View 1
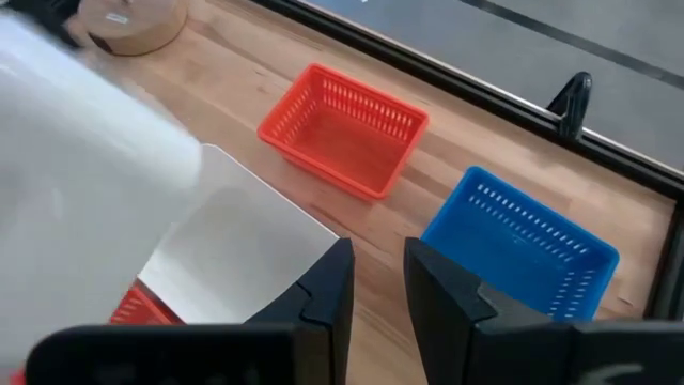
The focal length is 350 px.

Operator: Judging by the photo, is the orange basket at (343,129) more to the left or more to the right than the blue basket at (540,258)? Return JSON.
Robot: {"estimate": "left"}
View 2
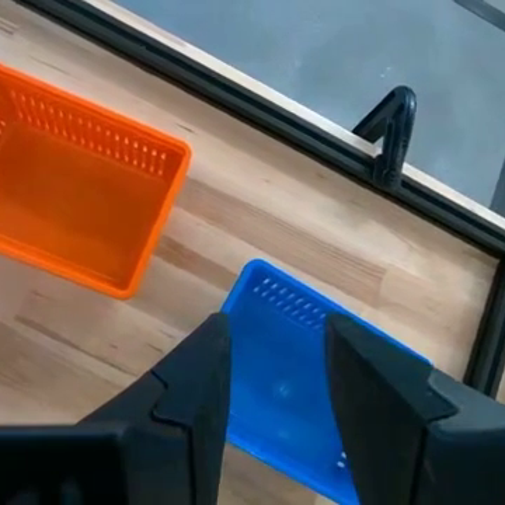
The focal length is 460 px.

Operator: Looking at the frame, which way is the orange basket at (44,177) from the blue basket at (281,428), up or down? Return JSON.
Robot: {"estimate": "up"}
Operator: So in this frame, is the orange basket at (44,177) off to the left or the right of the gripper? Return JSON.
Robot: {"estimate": "left"}
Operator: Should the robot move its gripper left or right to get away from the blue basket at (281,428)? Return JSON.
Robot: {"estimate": "left"}
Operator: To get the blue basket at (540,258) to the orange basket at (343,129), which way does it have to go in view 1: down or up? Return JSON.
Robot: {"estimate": "up"}
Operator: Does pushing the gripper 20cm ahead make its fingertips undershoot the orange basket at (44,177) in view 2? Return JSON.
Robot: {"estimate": true}
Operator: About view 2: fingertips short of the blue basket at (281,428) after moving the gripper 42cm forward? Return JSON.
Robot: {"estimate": false}
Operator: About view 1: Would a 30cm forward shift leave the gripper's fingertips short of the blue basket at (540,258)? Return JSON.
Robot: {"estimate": false}
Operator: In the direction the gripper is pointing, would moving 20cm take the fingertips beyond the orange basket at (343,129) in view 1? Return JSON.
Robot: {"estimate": false}
